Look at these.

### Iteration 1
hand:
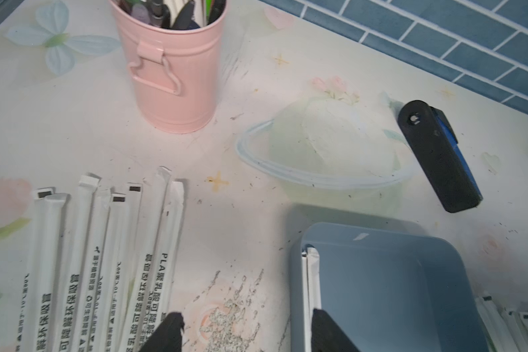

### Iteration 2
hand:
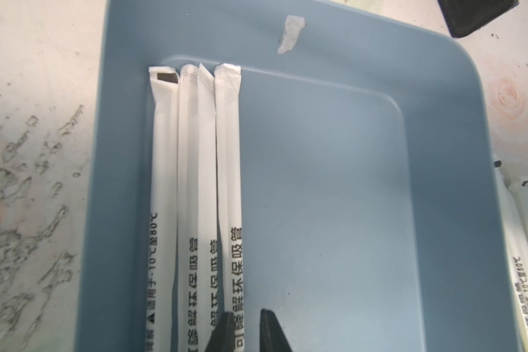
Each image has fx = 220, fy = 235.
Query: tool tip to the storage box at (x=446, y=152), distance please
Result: Approx. 5.7 inches
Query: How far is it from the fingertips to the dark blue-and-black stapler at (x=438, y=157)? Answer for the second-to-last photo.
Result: Approx. 14.1 inches
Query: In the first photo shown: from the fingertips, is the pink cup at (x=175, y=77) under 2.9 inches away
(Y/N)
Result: N
